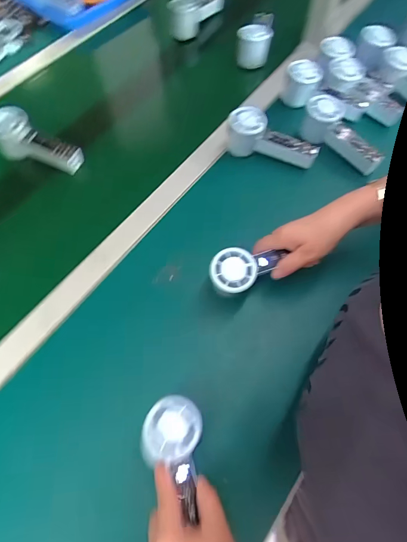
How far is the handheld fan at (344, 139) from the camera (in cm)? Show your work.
Endpoints: (305, 109), (383, 157)
Physical span ≈ 16.1 cm
Apparent span = √((383 − 305)² + (157 − 109)²) = 92 px
Focal length ≈ 340 px
Depth = focal length × physical span / apparent span = 340 × 16.1 / 92 = 59.5 cm
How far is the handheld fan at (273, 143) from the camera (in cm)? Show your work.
Endpoints: (226, 131), (319, 148)
Physical span ≈ 16.5 cm
Apparent span = √((319 − 226)² + (148 − 131)²) = 95 px
Depth = focal length × physical span / apparent span = 340 × 16.5 / 95 = 59.1 cm
